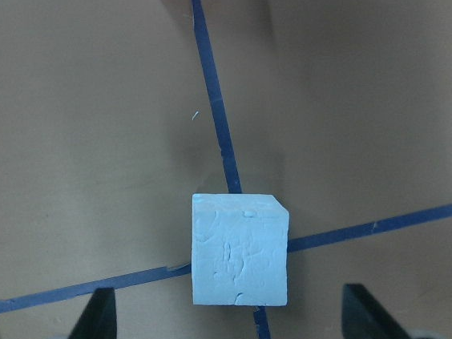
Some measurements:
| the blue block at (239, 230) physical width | 0.057m |
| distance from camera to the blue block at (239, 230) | 0.225m |
